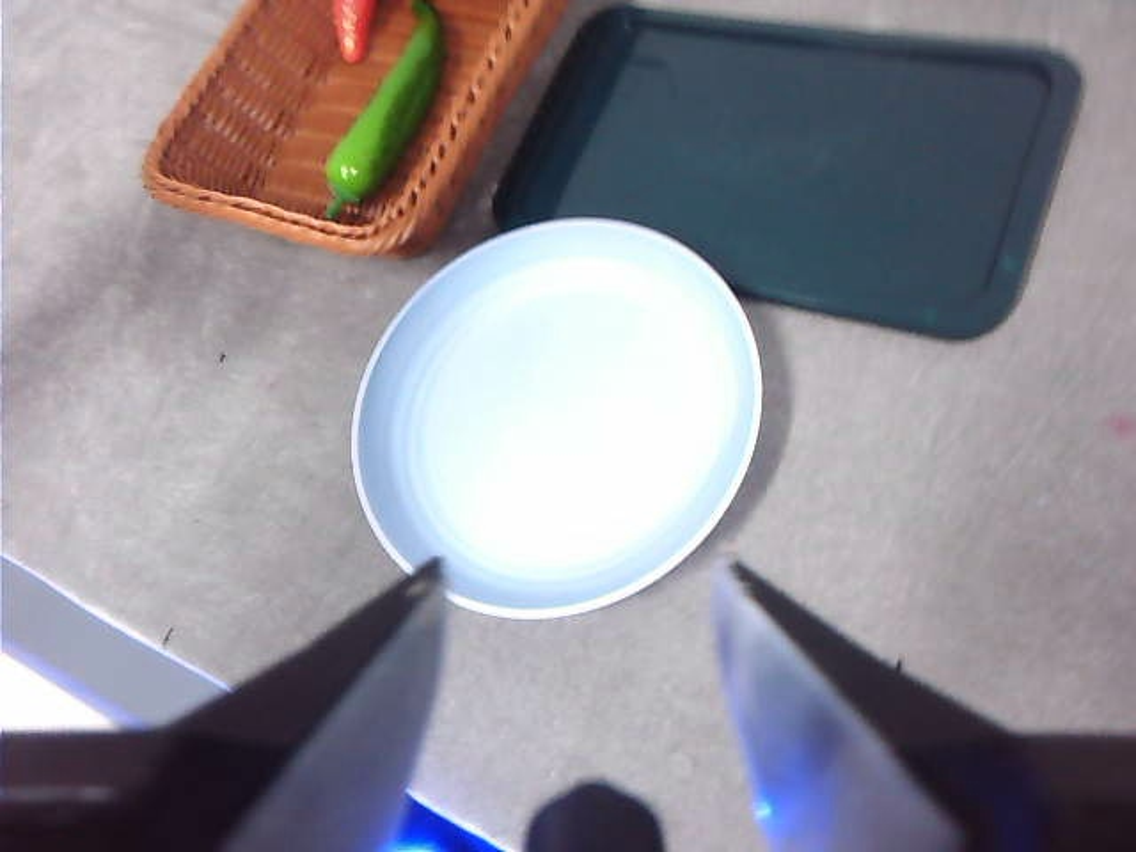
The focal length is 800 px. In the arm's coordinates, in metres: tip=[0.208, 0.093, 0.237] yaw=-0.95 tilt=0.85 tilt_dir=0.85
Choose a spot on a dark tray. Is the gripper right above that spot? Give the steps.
Dark tray: pixel (803, 164)
Where the gripper would land: (717, 740)
Gap right in the picture ≈ 0.062 m
Gap up in the picture ≈ 0.268 m
Picture right, in the arm's axes = (cos(yaw), sin(yaw)) = (cos(-0.95), sin(-0.95)) = (0.582, -0.813)
Picture up, in the arm's axes = (-sin(yaw), cos(yaw)) = (0.813, 0.582)
Move = gap right × picture right + gap up × picture up = 0.062 × (0.582, -0.813) + 0.268 × (0.813, 0.582) = (0.254, 0.106) m
New position = tip + move = (0.208, 0.093) + (0.254, 0.106) = (0.462, 0.199) m
Distance to move = √(0.254² + 0.106²) = 0.275 m
Lined up (within 0.02 m)? 0.275 ≥ 0.02, so no
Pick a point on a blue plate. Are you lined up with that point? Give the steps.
Blue plate: pixel (560, 418)
Where the gripper would land: (717, 740)
Gap right in the picture ≈ -0.067 m
Gap up in the picture ≈ 0.147 m
Picture right, in the arm's axes = (cos(yaw), sin(yaw)) = (cos(-0.95), sin(-0.95)) = (0.582, -0.813)
Picture up, in the arm's axes = (-sin(yaw), cos(yaw)) = (0.813, 0.582)
Move = gap right × picture right + gap up × picture up = -0.067 × (0.582, -0.813) + 0.147 × (0.813, 0.582) = (0.081, 0.140) m
New position = tip + move = (0.208, 0.093) + (0.081, 0.140) = (0.289, 0.233) m
Distance to move = √(0.081² + 0.140²) = 0.162 m
Lined up (within 0.02 m)? 0.162 ≥ 0.02, so no
